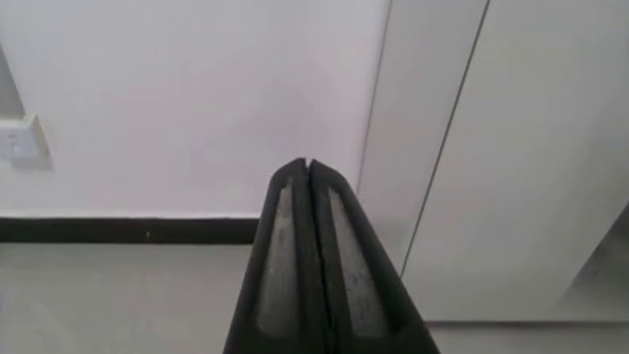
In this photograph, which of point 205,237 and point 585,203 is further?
point 205,237

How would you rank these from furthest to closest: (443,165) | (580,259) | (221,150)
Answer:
(221,150) → (580,259) → (443,165)

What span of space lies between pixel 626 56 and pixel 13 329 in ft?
2.83

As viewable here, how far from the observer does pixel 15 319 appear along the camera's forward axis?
77.3 cm

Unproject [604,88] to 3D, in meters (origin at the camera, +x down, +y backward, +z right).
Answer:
(-0.075, -0.463, 0.243)

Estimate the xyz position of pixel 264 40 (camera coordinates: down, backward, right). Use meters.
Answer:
(-0.177, -0.673, -0.068)

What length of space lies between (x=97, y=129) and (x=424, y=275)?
49.9 centimetres

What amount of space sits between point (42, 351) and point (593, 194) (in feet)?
2.53

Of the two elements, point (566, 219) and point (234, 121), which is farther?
point (234, 121)

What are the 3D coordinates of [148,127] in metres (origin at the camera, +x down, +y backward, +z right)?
(-0.073, -0.742, -0.246)

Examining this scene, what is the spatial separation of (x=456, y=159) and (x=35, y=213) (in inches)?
27.35

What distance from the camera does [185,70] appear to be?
68.9 cm

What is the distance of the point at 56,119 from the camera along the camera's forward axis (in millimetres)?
715

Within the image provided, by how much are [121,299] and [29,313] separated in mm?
147

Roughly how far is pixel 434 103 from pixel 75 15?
447 millimetres

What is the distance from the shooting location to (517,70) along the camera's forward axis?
0.44m

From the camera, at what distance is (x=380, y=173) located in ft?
2.27

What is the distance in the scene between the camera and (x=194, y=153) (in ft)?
2.56

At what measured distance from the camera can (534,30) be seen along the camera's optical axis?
41.6 centimetres

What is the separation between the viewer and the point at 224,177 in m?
0.82

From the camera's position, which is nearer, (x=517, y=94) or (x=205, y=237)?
(x=517, y=94)

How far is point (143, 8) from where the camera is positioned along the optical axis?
0.63 m

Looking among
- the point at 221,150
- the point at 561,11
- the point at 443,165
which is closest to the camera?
the point at 561,11
